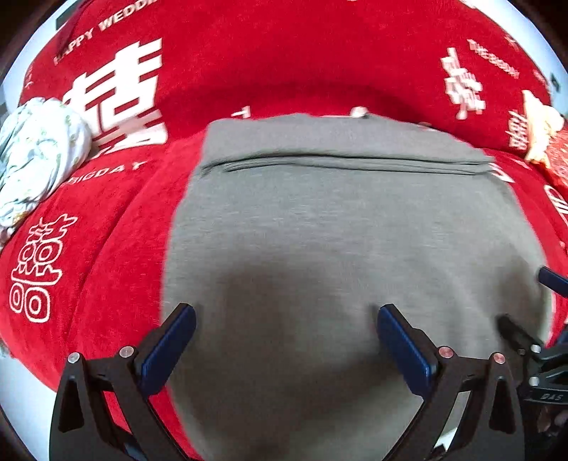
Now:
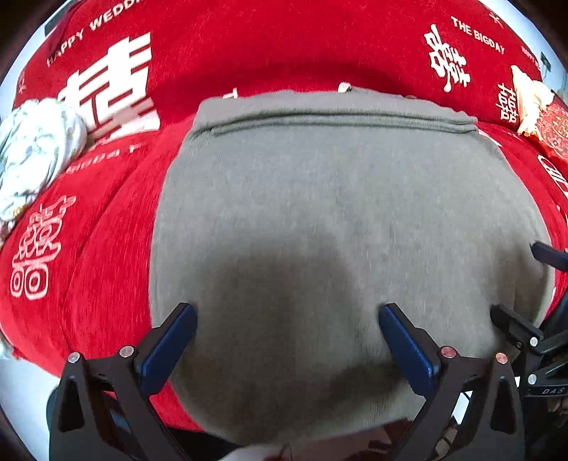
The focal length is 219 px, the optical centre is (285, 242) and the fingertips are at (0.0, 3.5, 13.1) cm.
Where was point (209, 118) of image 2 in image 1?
[222, 152]
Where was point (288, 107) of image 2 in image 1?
[305, 147]
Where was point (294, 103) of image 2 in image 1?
[311, 141]
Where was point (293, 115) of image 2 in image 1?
[310, 155]
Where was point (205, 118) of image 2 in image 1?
[217, 151]
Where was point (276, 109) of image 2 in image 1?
[292, 149]
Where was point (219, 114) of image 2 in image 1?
[232, 148]
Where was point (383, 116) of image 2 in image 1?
[403, 159]
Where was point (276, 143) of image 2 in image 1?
[291, 180]
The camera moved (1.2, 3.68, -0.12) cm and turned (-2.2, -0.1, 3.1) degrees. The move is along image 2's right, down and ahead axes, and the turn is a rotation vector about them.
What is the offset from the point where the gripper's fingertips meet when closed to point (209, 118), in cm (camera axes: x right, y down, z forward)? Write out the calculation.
Same point in image 1: (222, 152)
Lens distortion: too large to triangulate
Estimated depth ≈ 20.0 cm
Right of the camera ≈ -8.2 cm
Down from the camera ≈ -13.5 cm
Offset = (right, down, depth) - fingertips = (-8.2, -13.5, 20.0) - (0.0, 3.5, 13.1) = (-8.2, -17.0, 6.9) cm
Is that point where the fingertips would close? no
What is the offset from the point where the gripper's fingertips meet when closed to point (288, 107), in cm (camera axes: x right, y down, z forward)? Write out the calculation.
Same point in image 1: (305, 147)
Lens distortion: too large to triangulate
Estimated depth ≈ 19.6 cm
Right of the camera ≈ 0.3 cm
Down from the camera ≈ -13.9 cm
Offset = (right, down, depth) - fingertips = (0.3, -13.9, 19.6) - (0.0, 3.5, 13.1) = (0.3, -17.4, 6.5) cm
Is that point where the fingertips would close? no
